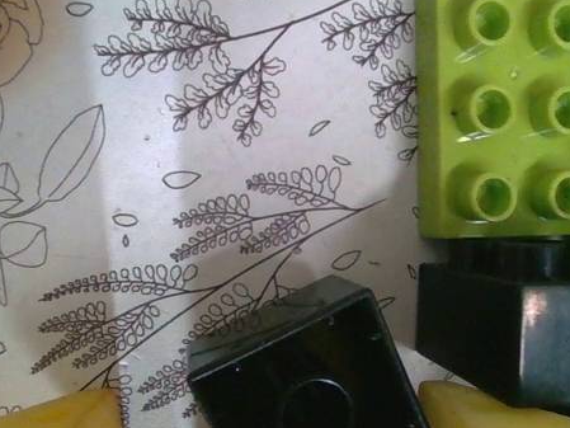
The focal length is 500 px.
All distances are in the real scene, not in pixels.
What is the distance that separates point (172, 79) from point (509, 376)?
77 mm

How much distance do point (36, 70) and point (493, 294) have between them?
0.292ft

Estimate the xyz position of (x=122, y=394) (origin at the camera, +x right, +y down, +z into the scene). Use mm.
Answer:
(-31, 35, 93)

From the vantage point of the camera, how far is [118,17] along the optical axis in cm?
9.3

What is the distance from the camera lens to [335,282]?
0.09m

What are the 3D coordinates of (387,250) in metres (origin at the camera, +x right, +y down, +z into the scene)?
(0.021, 0.008, 0.103)

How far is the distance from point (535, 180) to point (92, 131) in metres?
0.09

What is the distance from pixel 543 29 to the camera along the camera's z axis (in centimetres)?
9.5

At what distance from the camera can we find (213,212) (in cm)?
9.6

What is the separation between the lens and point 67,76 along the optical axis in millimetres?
91

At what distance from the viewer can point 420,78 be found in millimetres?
102

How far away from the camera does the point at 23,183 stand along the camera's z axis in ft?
0.29

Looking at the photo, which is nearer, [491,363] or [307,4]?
[491,363]

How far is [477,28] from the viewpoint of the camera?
9.7 cm

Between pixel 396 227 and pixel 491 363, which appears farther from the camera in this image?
pixel 396 227

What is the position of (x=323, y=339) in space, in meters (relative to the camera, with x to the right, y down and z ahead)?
(0.006, 0.019, 0.076)

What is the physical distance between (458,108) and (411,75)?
0.01 metres

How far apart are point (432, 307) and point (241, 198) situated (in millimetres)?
43

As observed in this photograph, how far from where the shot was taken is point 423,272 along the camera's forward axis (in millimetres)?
102
